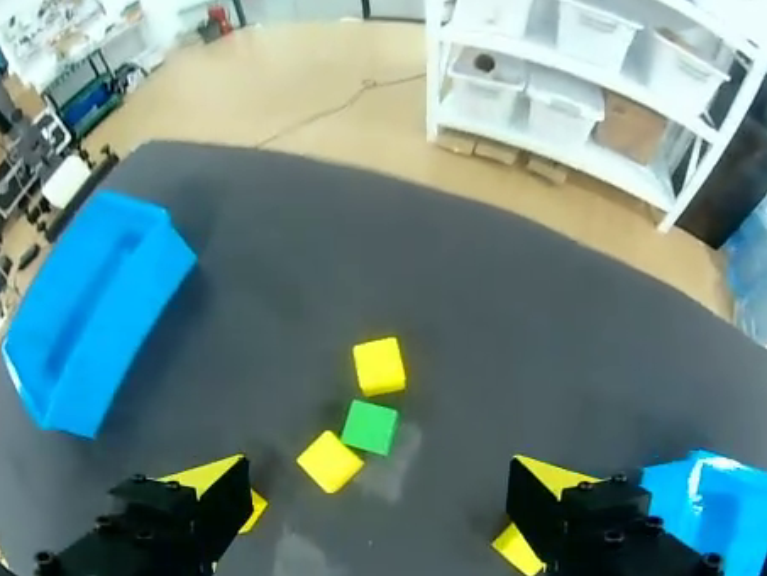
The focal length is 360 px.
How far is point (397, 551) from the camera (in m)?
0.214
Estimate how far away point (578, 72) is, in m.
0.819
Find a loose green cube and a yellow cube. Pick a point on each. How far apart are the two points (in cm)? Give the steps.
Loose green cube: pixel (368, 427), depth: about 22.1 cm
Yellow cube: pixel (327, 459), depth: about 21.4 cm
Offset across the image: about 3.2 cm
Depth offset = 22.1 - 21.4 = 0.7 cm
Total distance = sqrt(offset across the image^2 + depth offset^2) = sqrt(3.2^2 + 0.7^2) = 3.3 cm
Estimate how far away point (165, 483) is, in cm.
6.7
